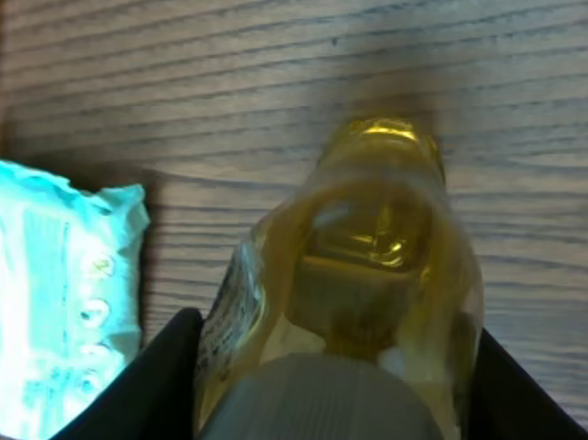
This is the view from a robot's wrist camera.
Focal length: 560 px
(1) Exercise: find the lateral displacement from the fingertips to the bottle located at (354, 276).
Solution: 0.2 cm right
(2) How far in the gripper's pointing direction does the teal packet located at (45, 240) lie beyond the fingertips?
1. 4.4 cm
2. 8.2 cm
Solution: 2
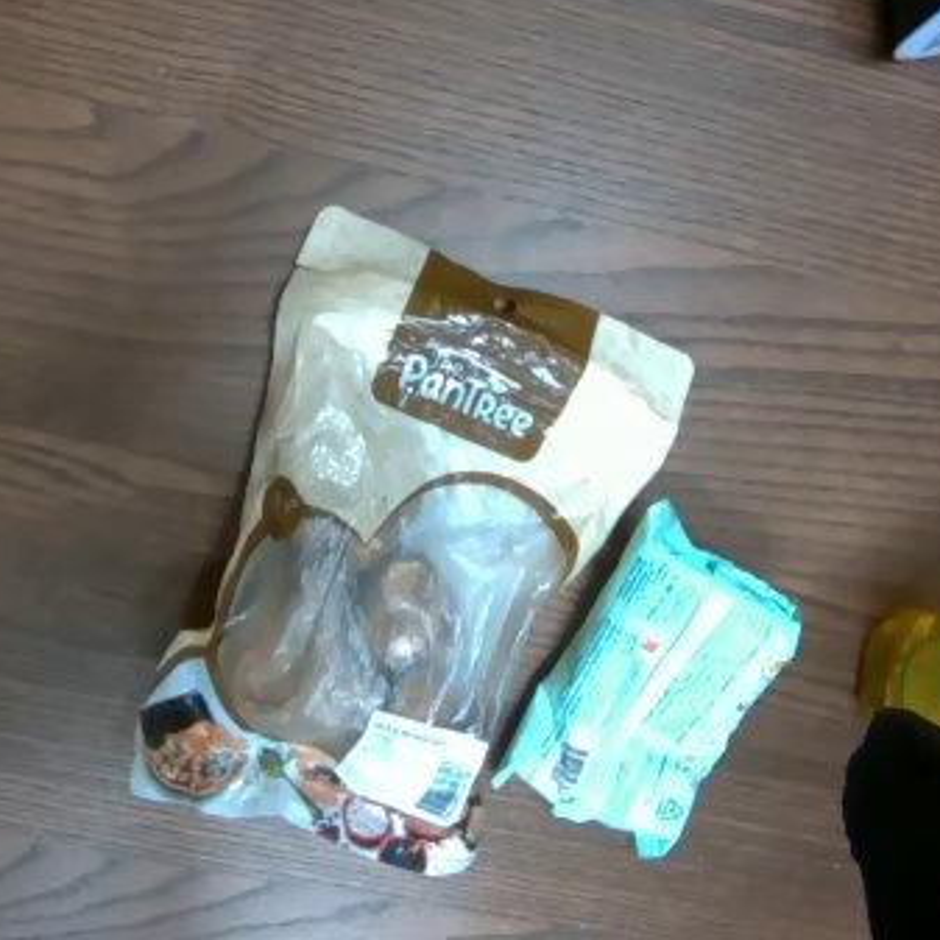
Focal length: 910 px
(3) Exercise: find the lateral displacement from the fingertips to the teal packet located at (681, 645).
1. 11.9 cm right
2. 11.9 cm left
Solution: 1
(4) How far in the gripper's pointing direction does the brown snack pouch located at (472, 405) lie beyond the fingertips?
1. 23.8 cm
2. 15.0 cm
3. 37.7 cm
Solution: 1
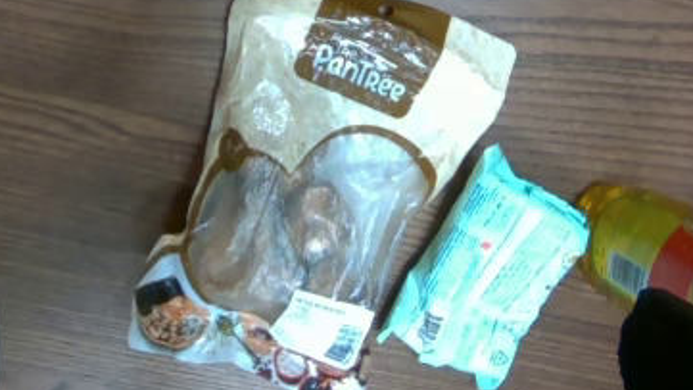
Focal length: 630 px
(5) Exercise: find the lateral displacement from the fingertips to the brown snack bag located at (363, 79).
1. 4.1 cm left
2. 4.1 cm right
Solution: 2
(6) How far in the gripper's pointing direction does the teal packet located at (503, 252) lie beyond the fingertips?
1. 19.8 cm
2. 40.6 cm
3. 9.7 cm
4. 83.2 cm
Solution: 1
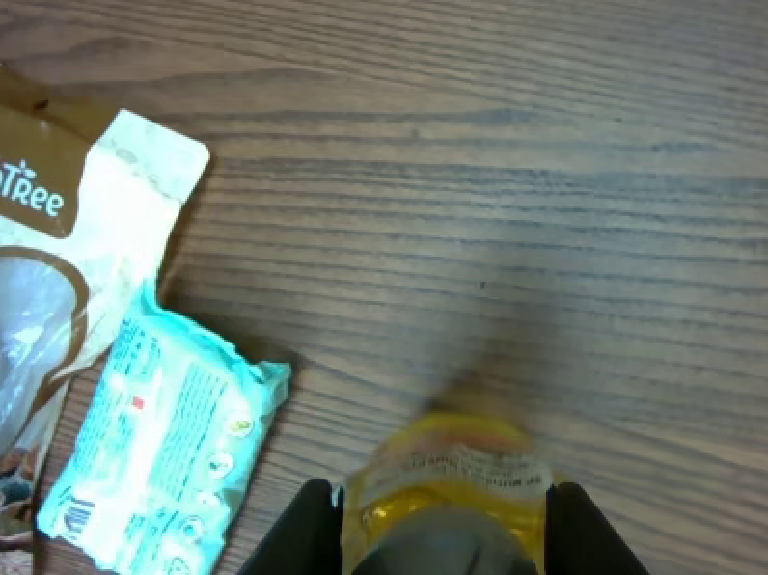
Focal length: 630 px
(7) Exercise: find the lateral displacement from the fingertips to the brown snack pouch located at (22, 186).
1. 19.3 cm left
2. 19.3 cm right
Solution: 1
(8) How far in the gripper's pointing direction does the brown snack pouch located at (22, 186) lie beyond the fingertips?
1. 5.9 cm
2. 10.6 cm
3. 3.3 cm
4. 18.9 cm
Solution: 4
